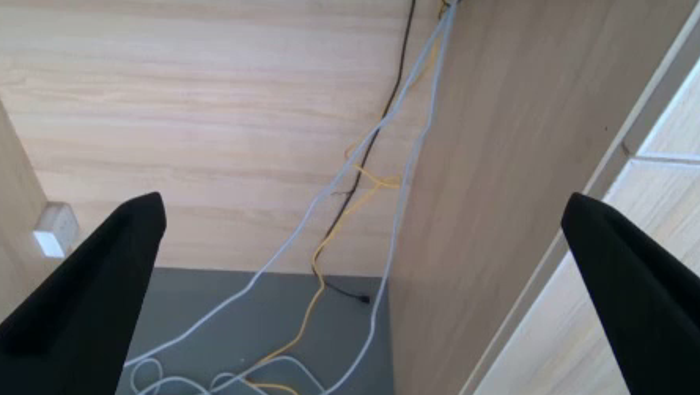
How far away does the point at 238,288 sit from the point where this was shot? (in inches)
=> Roughly 46.4 inches from the viewpoint.
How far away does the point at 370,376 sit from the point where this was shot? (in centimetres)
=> Estimated at 107.3 centimetres.
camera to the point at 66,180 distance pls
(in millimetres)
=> Its depth is about 1029 millimetres.
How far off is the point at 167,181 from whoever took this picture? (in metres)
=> About 1.035 metres from the camera.
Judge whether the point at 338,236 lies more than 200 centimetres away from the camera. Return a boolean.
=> false
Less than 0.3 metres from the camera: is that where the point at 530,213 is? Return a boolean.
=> false
